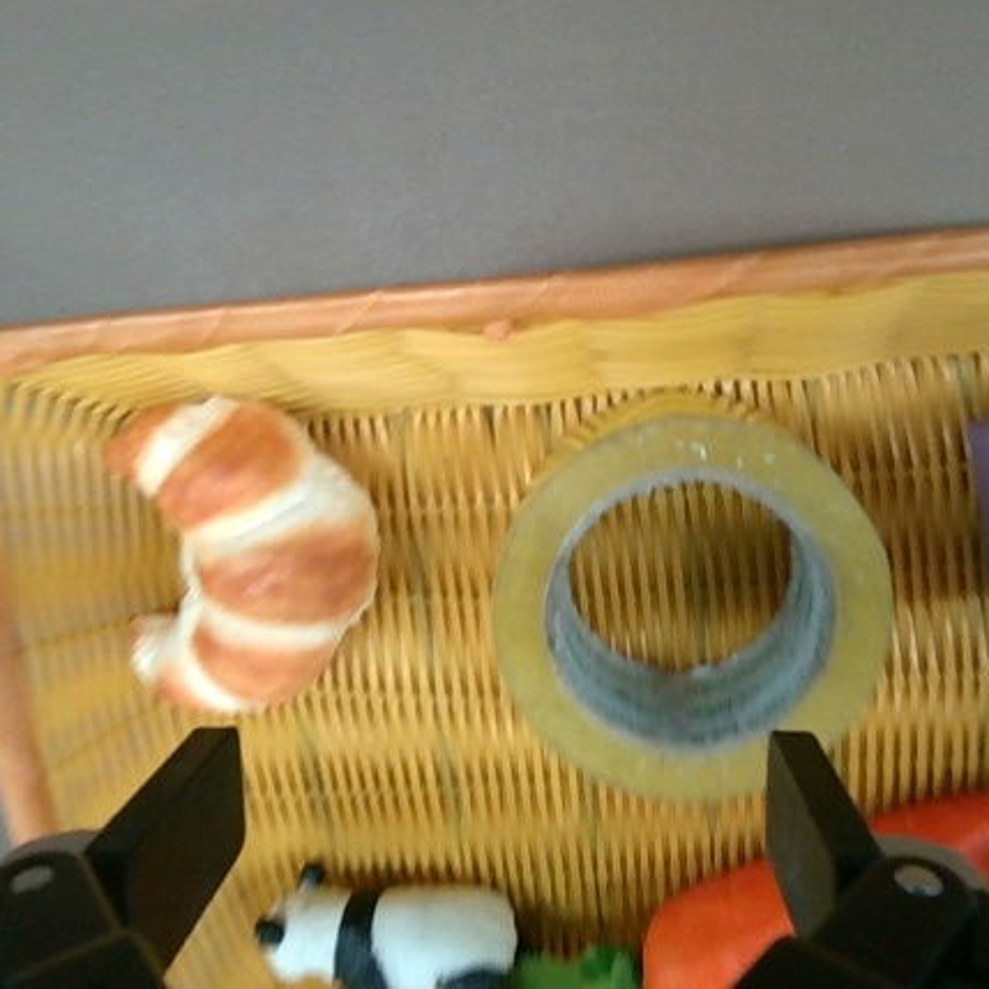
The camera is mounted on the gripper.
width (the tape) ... 10.7 cm
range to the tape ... 26.0 cm
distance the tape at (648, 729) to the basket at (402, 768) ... 9.9 cm
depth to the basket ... 30.9 cm
